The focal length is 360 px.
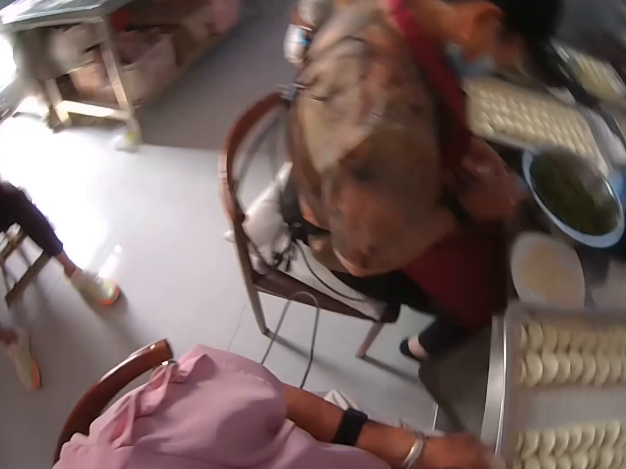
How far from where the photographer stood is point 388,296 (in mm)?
749

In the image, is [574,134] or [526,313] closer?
[526,313]

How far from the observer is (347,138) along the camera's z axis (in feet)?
1.475

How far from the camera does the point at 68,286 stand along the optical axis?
3.816ft

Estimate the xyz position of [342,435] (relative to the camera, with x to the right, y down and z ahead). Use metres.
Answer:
(0.028, 0.203, 0.320)

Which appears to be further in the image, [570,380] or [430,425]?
[430,425]

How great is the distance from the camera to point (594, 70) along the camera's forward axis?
1.168m

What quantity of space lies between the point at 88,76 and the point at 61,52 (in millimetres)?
265

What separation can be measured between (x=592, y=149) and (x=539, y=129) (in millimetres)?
208

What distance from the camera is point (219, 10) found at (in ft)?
6.660

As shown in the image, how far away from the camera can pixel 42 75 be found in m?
1.595

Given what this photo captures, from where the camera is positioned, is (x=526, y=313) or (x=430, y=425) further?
(x=430, y=425)

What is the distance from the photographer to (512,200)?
0.638 meters

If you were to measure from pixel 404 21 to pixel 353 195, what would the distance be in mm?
249

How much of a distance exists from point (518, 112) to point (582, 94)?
0.441 metres

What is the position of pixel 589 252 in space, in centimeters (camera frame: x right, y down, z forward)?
(61.5, 6.0, 63.3)

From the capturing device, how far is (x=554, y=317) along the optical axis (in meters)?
0.551

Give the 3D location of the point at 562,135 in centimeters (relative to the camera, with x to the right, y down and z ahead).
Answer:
(75.7, -27.9, 86.8)

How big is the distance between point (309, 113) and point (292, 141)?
0.085 m

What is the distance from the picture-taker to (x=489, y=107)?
2.950ft

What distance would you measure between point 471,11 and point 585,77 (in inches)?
49.05
